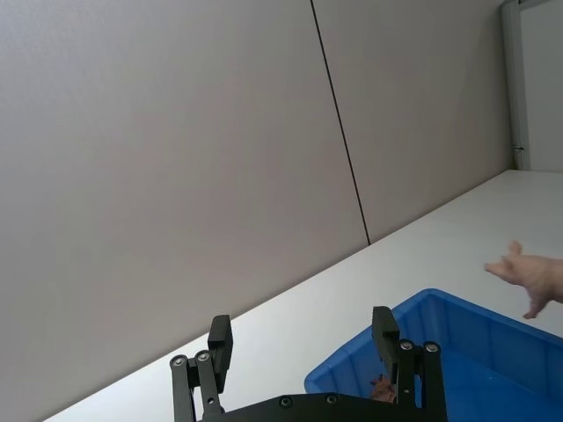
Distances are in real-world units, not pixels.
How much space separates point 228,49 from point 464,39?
0.476 metres

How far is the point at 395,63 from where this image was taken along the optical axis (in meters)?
0.611

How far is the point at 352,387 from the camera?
1.047 feet

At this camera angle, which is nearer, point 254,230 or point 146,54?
point 146,54

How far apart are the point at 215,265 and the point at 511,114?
690 millimetres

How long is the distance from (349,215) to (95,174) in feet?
1.340

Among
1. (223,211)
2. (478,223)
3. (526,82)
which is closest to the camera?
(223,211)

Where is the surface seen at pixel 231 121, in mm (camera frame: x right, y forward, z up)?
(-75, 505, 122)

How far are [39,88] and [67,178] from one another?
0.355 feet

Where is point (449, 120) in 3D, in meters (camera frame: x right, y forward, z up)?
(0.333, 0.688, 0.171)

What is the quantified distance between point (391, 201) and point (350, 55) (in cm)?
27.5

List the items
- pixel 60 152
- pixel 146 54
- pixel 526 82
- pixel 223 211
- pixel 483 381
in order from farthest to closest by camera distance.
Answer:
pixel 526 82 > pixel 223 211 > pixel 146 54 > pixel 60 152 > pixel 483 381

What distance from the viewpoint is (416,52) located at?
62.5 centimetres

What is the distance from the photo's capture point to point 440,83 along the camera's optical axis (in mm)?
661

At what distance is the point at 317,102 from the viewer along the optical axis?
1.841ft

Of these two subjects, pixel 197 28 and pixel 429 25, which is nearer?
pixel 197 28

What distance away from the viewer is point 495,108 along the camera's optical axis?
735 mm

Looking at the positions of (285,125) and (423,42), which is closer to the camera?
(285,125)

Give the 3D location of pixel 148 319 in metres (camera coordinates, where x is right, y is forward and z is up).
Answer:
(-0.193, 0.493, -0.163)

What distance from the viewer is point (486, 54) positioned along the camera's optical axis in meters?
0.696

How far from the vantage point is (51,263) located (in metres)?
0.427

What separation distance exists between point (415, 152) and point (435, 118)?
0.080m

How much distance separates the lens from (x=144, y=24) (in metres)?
0.438
